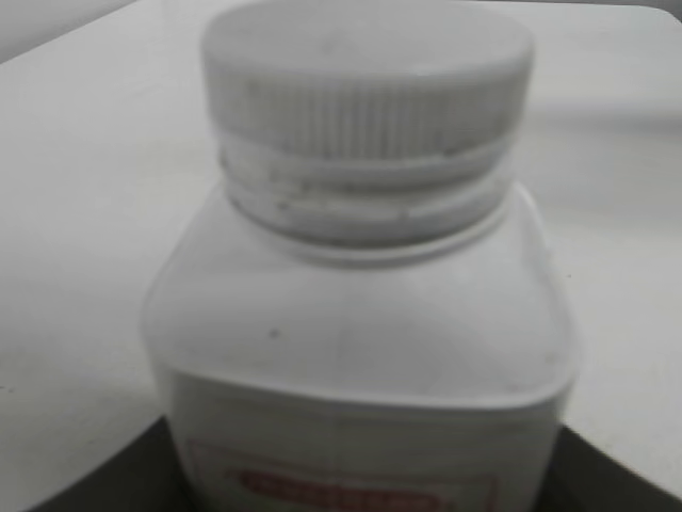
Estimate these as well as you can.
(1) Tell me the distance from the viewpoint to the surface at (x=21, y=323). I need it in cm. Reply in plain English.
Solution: The camera sees the surface at (x=21, y=323) at a depth of 18.8 centimeters.
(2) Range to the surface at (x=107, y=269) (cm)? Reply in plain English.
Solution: In this image, the depth of the surface at (x=107, y=269) is roughly 21.0 centimeters.
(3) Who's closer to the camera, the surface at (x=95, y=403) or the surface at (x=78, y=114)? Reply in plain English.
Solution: Looking at the surface at (x=95, y=403) and the surface at (x=78, y=114), what sits nearer the lens is the surface at (x=95, y=403).
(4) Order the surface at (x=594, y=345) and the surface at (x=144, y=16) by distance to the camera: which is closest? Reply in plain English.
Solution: Comparing the surface at (x=594, y=345) and the surface at (x=144, y=16), the smaller distance from the camera belongs to the surface at (x=594, y=345).
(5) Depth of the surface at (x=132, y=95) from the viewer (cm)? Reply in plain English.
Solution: The surface at (x=132, y=95) has a depth from the camera of 35.8 centimeters.
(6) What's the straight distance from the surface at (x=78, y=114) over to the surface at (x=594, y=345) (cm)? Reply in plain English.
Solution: The real-world distance between the surface at (x=78, y=114) and the surface at (x=594, y=345) is approximately 31.7 centimeters.
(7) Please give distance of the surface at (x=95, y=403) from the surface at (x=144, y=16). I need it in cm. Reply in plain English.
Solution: The direct distance between the surface at (x=95, y=403) and the surface at (x=144, y=16) works out to 47.1 centimeters.
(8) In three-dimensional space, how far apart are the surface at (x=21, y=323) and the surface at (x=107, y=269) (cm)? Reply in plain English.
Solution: The straight-line distance between the surface at (x=21, y=323) and the surface at (x=107, y=269) is 3.5 centimeters.
